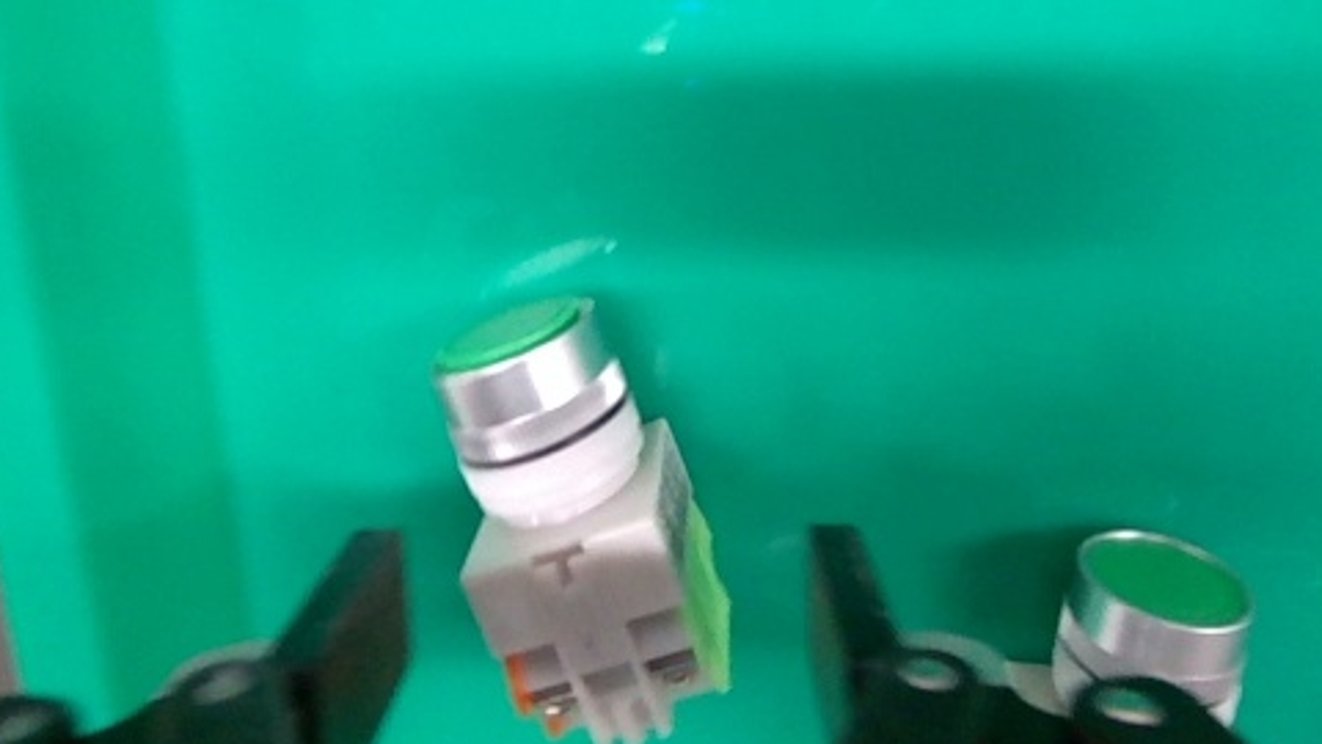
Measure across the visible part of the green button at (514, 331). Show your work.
Physical span ≈ 2.4 cm
Edge pixels: (443, 368), (578, 300)
Span in the image = √((578 − 443)² + (368 − 300)²) = 151 px
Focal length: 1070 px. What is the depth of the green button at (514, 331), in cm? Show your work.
Depth = focal length × physical span ÷ span in the image = 1070 × 2.4 ÷ 151 = 17.0 cm
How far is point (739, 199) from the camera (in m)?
0.174
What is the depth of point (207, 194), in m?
0.176
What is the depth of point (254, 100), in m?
0.173
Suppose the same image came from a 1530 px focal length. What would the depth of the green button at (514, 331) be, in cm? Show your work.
Depth = focal length × physical span ÷ span in the image = 1530 × 2.4 ÷ 151 = 24.3 cm
